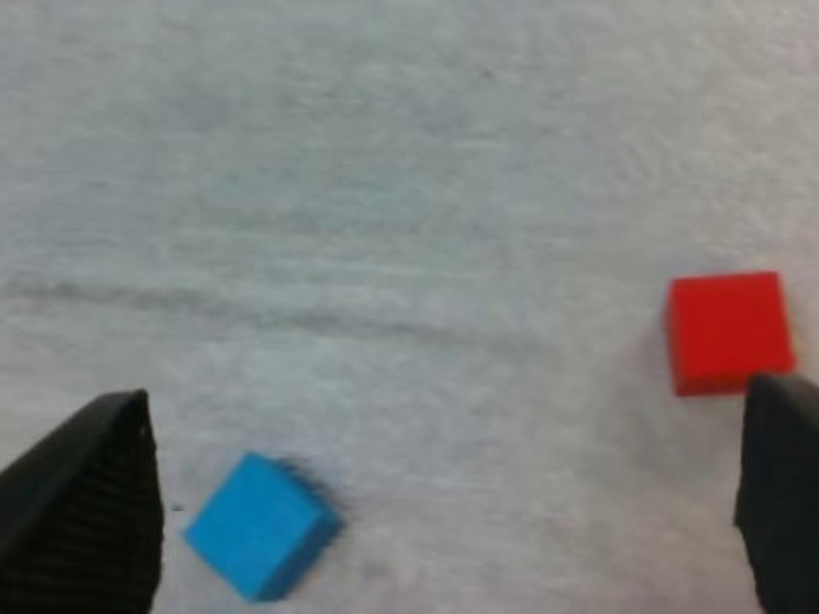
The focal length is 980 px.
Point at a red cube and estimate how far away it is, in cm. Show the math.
Pixel: (729, 333)
Endpoints: (724, 275), (733, 392)
Apparent size = √((733 - 724)² + (392 - 275)²) = 117 px
Actual size ≈ 4.6 cm
Depth = focal length × actual size / apparent size = 980 × 4.6 / 117 = 38.5 cm
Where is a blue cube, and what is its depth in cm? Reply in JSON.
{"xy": [260, 526], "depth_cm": 37.2}
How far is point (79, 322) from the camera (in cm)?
45.7
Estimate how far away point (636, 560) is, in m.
0.376
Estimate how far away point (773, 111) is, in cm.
43.4
